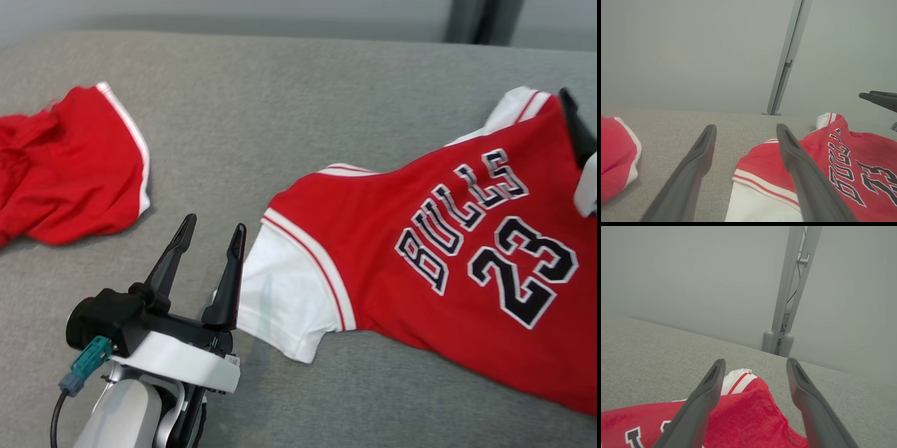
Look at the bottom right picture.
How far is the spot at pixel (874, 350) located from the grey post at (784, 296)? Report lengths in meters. 0.351 m.
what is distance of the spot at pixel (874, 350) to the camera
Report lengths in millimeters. 483 mm.
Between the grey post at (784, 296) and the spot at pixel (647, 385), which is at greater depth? The grey post at (784, 296).
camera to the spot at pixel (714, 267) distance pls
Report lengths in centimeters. 49.6 cm.
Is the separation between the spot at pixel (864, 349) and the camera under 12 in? No.
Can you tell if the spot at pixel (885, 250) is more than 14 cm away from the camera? Yes.
